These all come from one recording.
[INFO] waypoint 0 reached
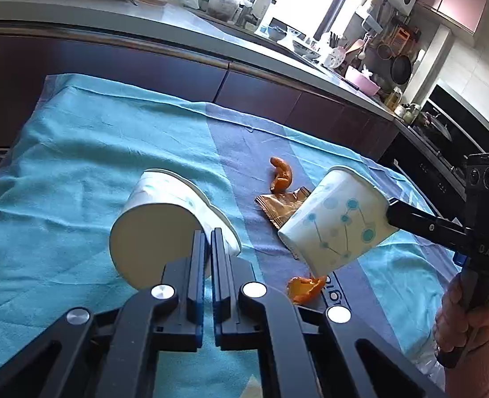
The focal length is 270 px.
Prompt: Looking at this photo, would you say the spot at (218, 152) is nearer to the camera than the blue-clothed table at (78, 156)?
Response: no

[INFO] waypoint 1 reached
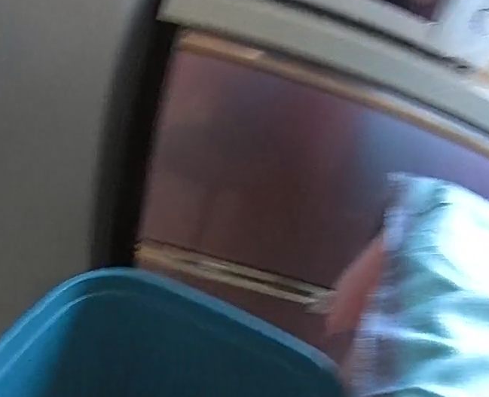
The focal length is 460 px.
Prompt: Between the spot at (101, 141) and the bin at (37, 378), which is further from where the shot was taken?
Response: The spot at (101, 141) is further away.

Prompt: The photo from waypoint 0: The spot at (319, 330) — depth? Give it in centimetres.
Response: Maybe 7 cm.

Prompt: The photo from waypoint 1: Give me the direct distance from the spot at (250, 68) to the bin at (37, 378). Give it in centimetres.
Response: Looks like 42 cm.

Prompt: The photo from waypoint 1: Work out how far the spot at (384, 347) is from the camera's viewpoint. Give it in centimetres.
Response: Roughly 21 cm.

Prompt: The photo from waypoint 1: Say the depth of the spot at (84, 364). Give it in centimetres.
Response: 27 cm from the camera.

